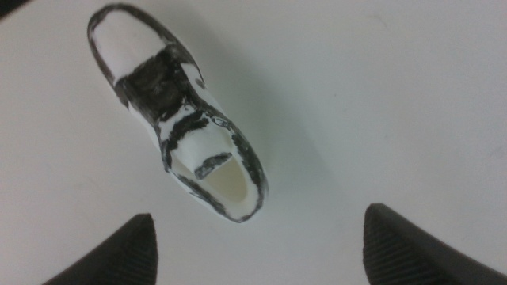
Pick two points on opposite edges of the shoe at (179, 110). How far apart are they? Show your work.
Actual size ≈ 4.5 cm
Edges: (147, 131), (208, 91)
Size in the image = √((208 - 147)² + (131 - 91)²) = 73 px
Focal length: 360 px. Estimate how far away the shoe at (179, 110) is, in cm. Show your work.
Distance = focal length · actual size / size in the image = 360 · 4.5 / 73 = 22.2 cm
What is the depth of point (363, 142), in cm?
29.0
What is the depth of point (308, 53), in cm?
27.7
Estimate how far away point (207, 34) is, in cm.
26.6
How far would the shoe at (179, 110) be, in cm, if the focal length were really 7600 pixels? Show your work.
Distance = focal length · actual size / size in the image = 7600 · 4.5 / 73 = 468.5 cm
